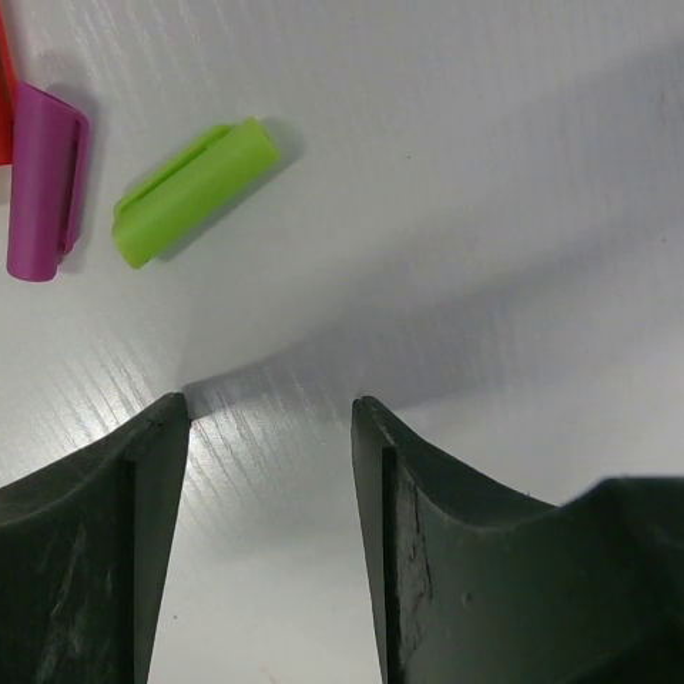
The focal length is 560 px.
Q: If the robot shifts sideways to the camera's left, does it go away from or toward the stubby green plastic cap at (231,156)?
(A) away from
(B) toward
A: (B)
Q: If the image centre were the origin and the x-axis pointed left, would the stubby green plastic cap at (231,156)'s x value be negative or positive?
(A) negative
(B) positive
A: (B)
